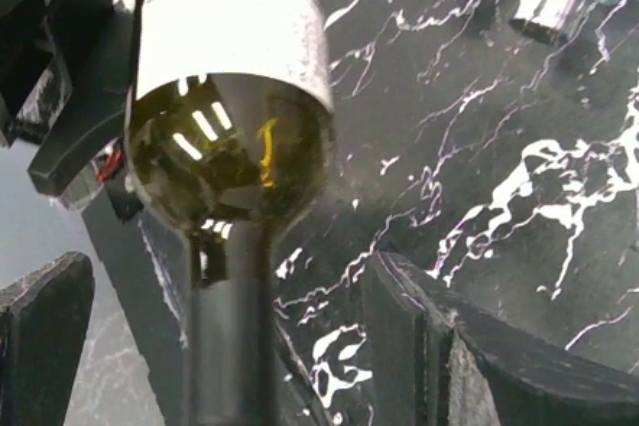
- To touch the silver cap at pixel [555, 3], would the camera have to travel farther than the wine bottle at pixel [227, 133] is from it?
- Yes
- If the silver cap at pixel [555, 3] were moved to exactly where the wine bottle at pixel [227, 133] is, would it look bigger in the photo?
- Yes
- Does a push to the left in the image carry the wine bottle at pixel [227, 133] away from or toward the silver cap at pixel [555, 3]?
- Away from
- Quick one: tapping the silver cap at pixel [555, 3] to move it nearer the wine bottle at pixel [227, 133]. right or left side, as seen in the image?
- Right
